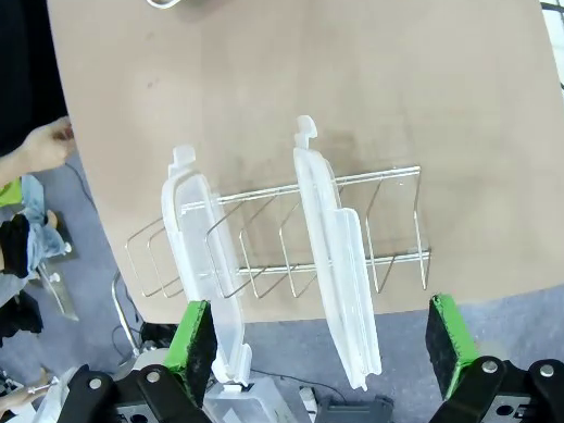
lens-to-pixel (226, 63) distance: 396 millimetres
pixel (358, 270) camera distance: 232 millimetres
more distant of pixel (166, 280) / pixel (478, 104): pixel (166, 280)
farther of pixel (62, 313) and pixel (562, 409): pixel (62, 313)
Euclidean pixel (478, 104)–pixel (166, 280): 447 millimetres
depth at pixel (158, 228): 508 millimetres
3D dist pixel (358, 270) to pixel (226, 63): 274 millimetres
